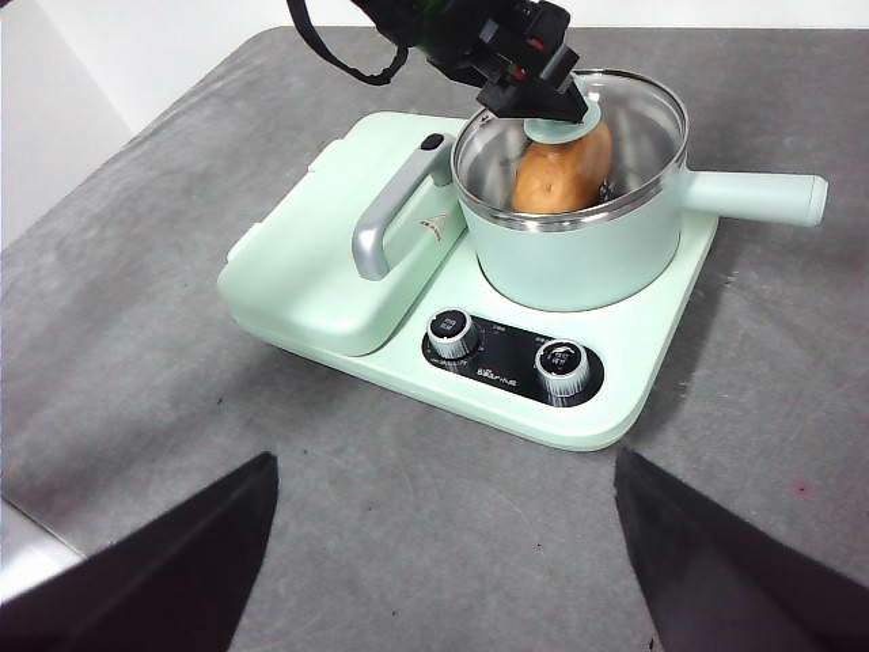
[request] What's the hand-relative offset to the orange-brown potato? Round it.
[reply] Right 0.08 m, then up 0.02 m, then forward 0.31 m
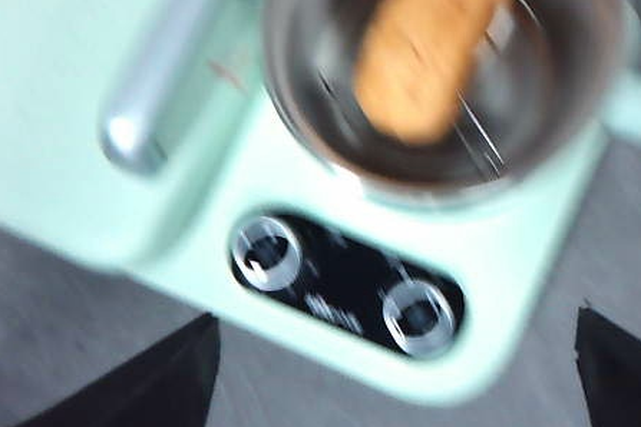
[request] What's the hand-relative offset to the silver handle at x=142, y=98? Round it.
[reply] Left 0.11 m, then up 0.00 m, then forward 0.18 m
